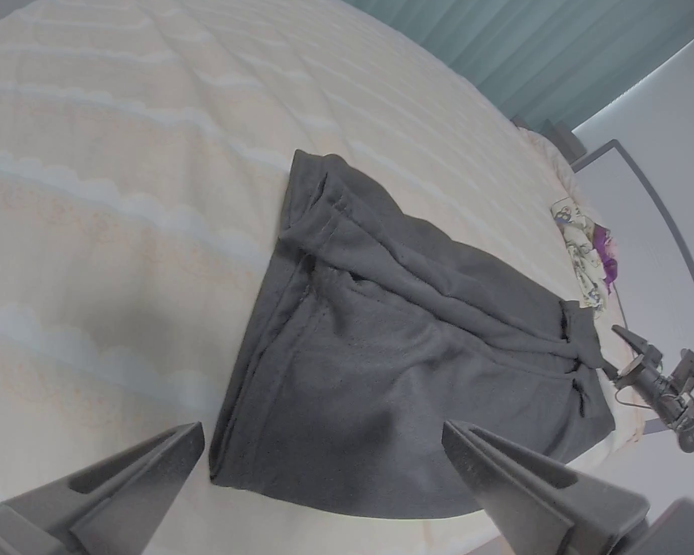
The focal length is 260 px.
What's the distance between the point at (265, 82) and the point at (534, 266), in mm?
roughly 423 mm

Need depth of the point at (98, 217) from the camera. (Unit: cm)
roughly 9.5 cm

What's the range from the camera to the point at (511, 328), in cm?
roughly 21.4 cm

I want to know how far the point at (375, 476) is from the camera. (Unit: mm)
roughly 104 mm

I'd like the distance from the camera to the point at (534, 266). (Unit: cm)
roughly 35.9 cm

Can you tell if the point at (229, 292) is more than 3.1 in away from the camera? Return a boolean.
true

